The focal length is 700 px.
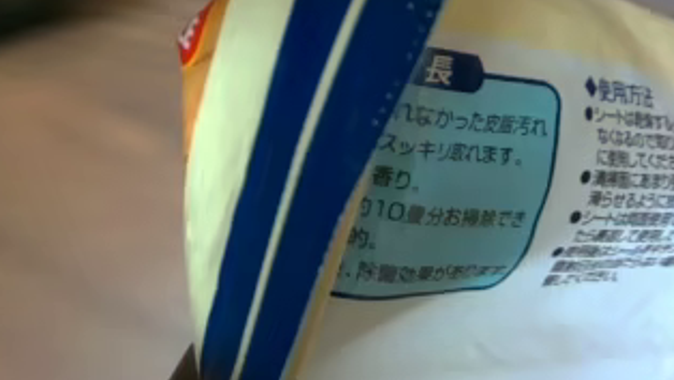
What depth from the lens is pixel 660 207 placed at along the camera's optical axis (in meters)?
0.144

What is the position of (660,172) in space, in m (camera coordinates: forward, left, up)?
(0.140, -0.059, 0.004)

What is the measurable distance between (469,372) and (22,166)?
0.198m

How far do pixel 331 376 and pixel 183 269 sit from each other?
15.5 cm

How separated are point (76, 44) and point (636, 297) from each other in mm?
193

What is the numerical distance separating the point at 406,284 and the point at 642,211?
0.053 m

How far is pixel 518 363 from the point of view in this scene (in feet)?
0.469

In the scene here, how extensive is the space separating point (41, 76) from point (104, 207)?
5.5 centimetres

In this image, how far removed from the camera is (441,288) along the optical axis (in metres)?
0.122

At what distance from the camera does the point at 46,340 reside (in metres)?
0.285

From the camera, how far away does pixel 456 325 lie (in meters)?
0.129

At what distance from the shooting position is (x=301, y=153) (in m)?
0.070

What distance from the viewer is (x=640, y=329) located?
161mm

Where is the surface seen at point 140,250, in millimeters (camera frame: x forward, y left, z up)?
(263, 76, -23)

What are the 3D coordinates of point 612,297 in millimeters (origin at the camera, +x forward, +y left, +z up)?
(150, -53, -21)

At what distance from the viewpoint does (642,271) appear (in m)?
0.151

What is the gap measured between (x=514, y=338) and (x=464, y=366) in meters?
0.012

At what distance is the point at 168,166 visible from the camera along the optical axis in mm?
250
